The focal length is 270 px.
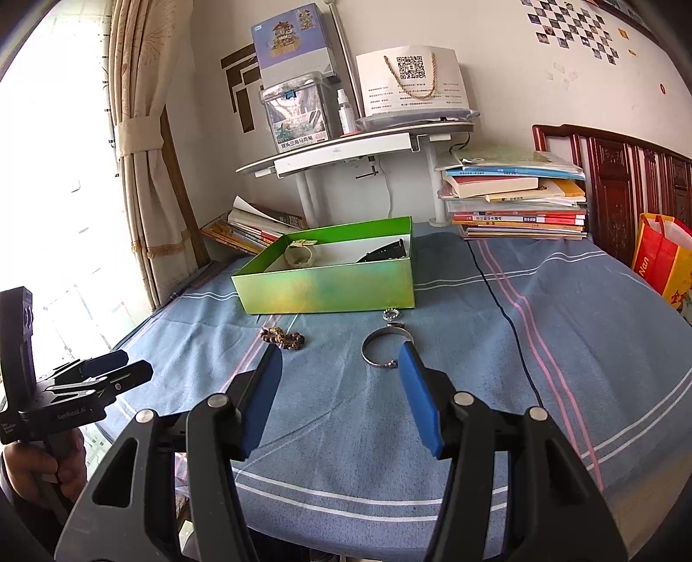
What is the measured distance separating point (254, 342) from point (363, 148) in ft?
1.130

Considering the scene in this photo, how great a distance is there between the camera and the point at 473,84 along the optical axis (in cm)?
49.1

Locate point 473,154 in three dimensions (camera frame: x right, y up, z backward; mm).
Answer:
(272, 262, -458)

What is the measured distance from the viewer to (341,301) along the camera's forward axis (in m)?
0.364

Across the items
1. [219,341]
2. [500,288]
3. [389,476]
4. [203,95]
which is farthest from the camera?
[203,95]

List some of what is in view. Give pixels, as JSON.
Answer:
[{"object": "black cable", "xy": [515, 333]}]

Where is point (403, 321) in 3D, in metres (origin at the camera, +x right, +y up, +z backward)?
(0.076, -0.051, -0.325)

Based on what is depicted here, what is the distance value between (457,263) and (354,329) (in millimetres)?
219

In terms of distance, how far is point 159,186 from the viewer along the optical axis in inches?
19.41

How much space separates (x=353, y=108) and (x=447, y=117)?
0.227 metres

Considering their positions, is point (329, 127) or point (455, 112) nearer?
point (455, 112)

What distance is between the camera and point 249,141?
0.696 meters

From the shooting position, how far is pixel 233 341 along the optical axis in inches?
14.36

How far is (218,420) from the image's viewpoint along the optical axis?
65 millimetres

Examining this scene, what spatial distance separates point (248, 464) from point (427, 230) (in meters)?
0.565

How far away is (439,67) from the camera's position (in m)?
0.414

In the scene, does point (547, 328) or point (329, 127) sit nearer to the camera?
point (547, 328)

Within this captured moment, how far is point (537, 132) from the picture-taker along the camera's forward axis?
0.493 metres
